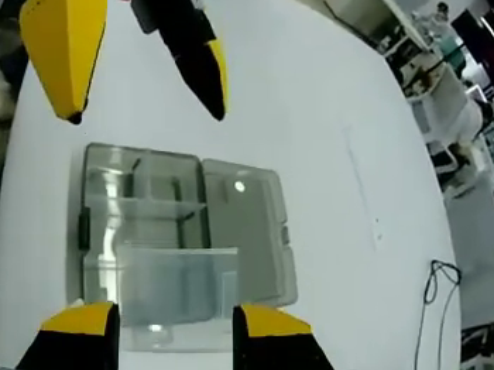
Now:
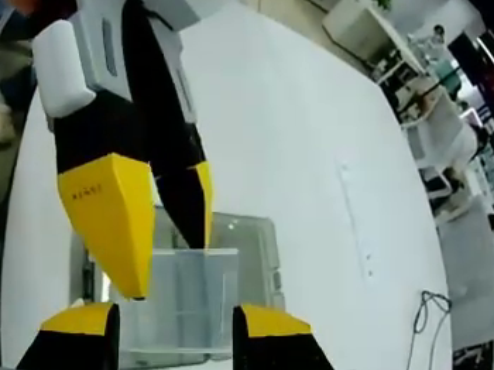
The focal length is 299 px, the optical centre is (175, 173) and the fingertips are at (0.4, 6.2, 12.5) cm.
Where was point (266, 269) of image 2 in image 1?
[273, 223]
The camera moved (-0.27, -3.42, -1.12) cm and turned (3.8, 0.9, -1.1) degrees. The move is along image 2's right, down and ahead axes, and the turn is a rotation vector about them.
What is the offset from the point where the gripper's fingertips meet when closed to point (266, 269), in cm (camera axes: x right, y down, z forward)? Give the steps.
Same point in image 1: (273, 223)
Lens distortion: too large to triangulate
Depth ≈ 34.7 cm
Right of the camera ≈ 11.2 cm
Down from the camera ≈ 11.9 cm
From the fingertips = (right, down, depth) - fingertips = (11.2, 11.9, 34.7) - (0.4, 6.2, 12.5) = (10.8, 5.7, 22.2) cm
Would the fingertips close on that exact spot? no
